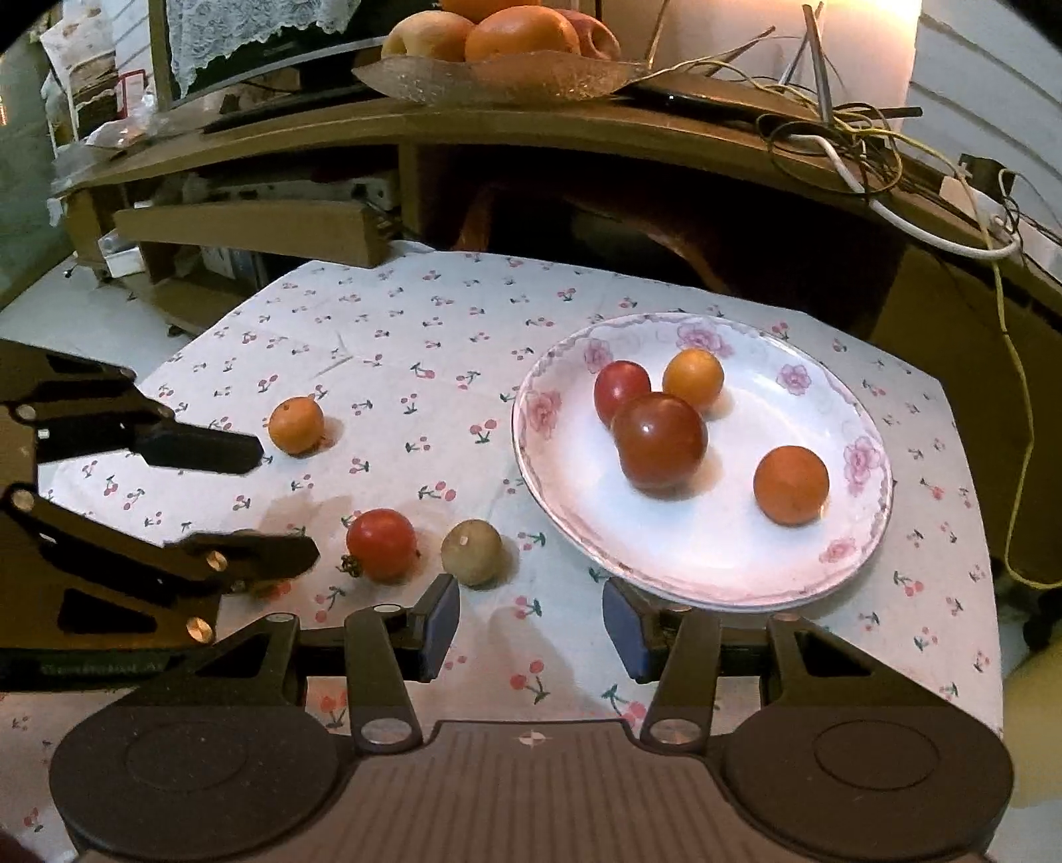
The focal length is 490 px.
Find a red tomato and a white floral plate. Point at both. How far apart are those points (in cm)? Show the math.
Red tomato: at (381, 544), depth ≈ 18.6 cm
White floral plate: at (856, 551), depth ≈ 16.3 cm
Difference across the image ≈ 18.8 cm
Depth difference = 18.6 − 16.3 = 2.3 cm
Distance = √(difference across the image² + depth difference²) = √(18.8² + 2.3²) = 18.9 cm
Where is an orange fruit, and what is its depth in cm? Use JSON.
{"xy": [295, 425], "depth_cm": 23.2}
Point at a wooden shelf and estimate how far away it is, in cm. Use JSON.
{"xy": [597, 139], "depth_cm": 27.6}
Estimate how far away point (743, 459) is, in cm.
22.7
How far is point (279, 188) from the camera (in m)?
0.419
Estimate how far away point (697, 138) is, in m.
0.256
